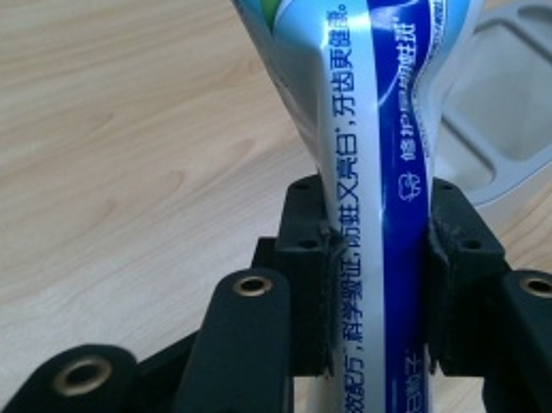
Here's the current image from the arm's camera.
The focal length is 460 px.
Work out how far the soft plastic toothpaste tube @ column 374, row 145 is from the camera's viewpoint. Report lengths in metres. Approximately 0.077 m.
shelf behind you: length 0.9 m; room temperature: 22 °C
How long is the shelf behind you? 0.9 m
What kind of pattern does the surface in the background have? Light wood grain
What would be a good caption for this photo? A robot gripper holds a blue and white tube with Chinese writing above a wooden surface.
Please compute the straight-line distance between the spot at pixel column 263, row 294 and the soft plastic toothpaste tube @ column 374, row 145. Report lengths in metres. Approximately 0.030 m.
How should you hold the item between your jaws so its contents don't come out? Grip gently, without squeezing hard
